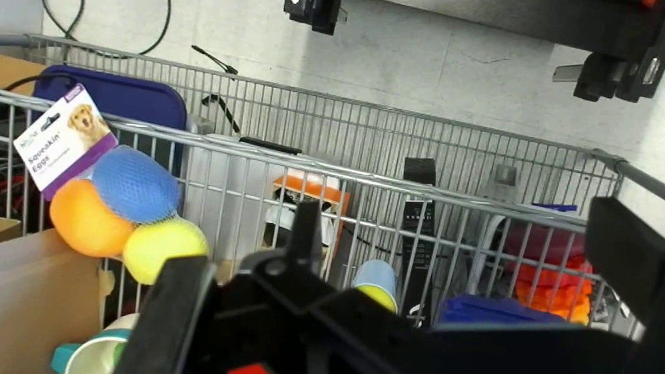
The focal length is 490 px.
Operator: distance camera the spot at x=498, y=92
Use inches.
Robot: That's 43.8 in.
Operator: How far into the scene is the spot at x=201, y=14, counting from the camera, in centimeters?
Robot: Estimated at 117.8 cm.
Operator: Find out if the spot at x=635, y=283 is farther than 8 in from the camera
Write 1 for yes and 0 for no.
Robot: 0
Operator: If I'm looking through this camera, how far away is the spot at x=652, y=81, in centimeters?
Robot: Roughly 34.7 cm from the viewpoint.
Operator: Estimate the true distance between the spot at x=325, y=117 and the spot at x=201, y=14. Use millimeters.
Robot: Around 393 mm.
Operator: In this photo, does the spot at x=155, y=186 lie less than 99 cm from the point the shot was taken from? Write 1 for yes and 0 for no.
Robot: 1
